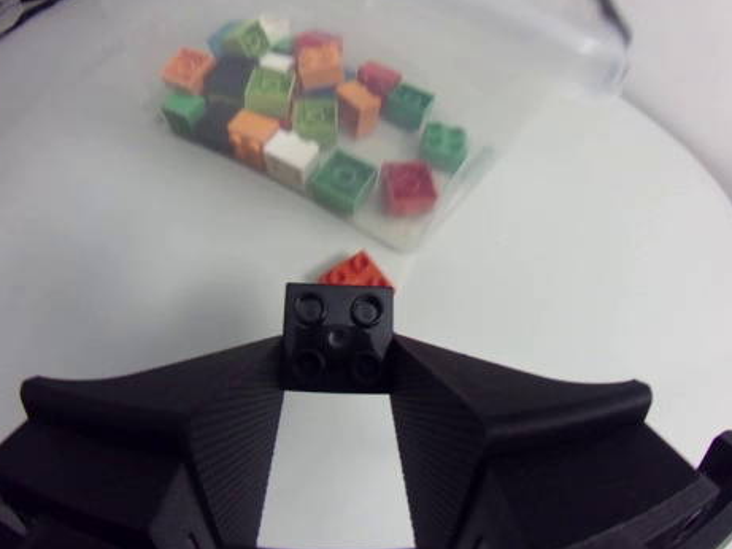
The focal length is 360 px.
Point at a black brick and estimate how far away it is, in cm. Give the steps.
Pixel: (342, 326)
Opposite edges: (336, 390), (340, 286)
Size in pixels = sqrt((340 - 336)^2 + (390 - 286)^2) = 104 px
Physical size: about 2.8 cm
Depth = focal length * physical size / size in pixels = 360 * 2.8 / 104 = 9.7 cm
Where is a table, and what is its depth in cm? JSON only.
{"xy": [86, 283], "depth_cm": 20.3}
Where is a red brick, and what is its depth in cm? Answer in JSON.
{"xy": [356, 270], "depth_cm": 20.2}
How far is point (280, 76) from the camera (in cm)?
14.7
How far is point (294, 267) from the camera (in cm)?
22.2
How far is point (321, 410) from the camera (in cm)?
18.4
